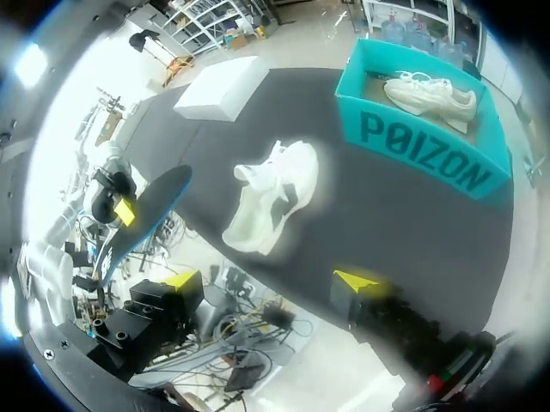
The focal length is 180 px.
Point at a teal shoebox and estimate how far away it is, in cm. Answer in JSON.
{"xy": [388, 133], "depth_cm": 27.7}
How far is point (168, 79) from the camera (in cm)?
333.9
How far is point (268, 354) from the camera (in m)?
0.75
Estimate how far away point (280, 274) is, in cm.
40.6
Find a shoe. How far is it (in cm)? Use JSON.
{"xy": [279, 184], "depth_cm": 36.0}
